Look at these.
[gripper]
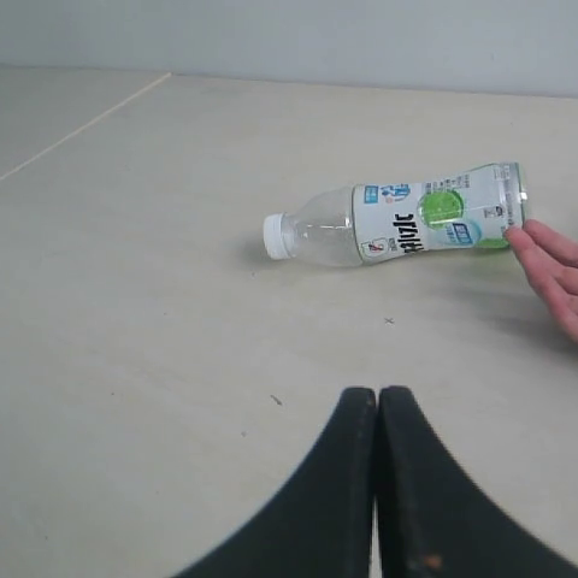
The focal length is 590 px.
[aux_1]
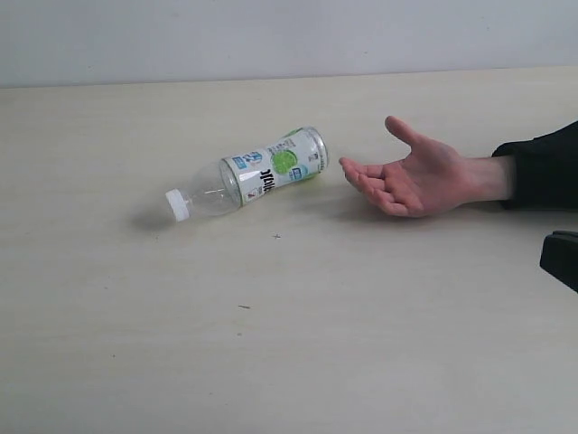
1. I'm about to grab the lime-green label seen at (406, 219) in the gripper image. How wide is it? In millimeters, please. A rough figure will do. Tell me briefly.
Something like 58 millimetres.
